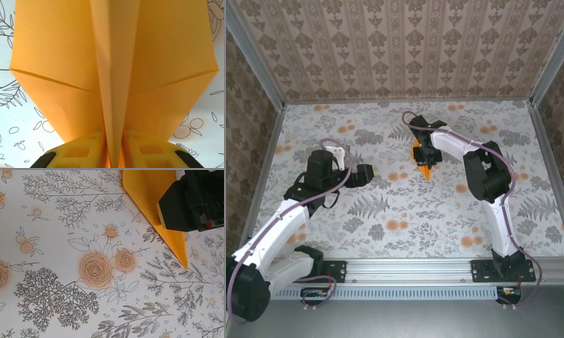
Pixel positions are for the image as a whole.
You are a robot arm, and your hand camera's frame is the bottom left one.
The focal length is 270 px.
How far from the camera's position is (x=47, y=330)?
0.245 meters

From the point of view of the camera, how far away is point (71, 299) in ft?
0.875

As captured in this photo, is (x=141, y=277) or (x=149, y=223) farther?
(x=149, y=223)

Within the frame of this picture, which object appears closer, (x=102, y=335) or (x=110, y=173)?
(x=102, y=335)

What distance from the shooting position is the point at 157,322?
30.9 centimetres

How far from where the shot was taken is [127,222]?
0.337 metres

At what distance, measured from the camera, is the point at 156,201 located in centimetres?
36.9

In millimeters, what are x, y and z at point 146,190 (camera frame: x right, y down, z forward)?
(48, -88, 368)

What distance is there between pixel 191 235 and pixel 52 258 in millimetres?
214

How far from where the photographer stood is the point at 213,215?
0.895 ft

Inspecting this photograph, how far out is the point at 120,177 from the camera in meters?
0.358

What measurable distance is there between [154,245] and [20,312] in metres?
0.187

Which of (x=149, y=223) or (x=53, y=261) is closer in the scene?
(x=53, y=261)

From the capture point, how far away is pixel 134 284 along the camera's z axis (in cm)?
31.0

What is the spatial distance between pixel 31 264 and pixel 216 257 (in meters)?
0.272

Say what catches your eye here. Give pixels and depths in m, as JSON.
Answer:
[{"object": "floral cloth", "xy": [12, 304], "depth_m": 0.237}, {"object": "flowered cloth", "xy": [12, 250], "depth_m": 0.252}]

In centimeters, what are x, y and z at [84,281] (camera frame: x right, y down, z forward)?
(-3.0, 2.8, 28.0)

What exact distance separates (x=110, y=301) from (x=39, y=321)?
0.079 m
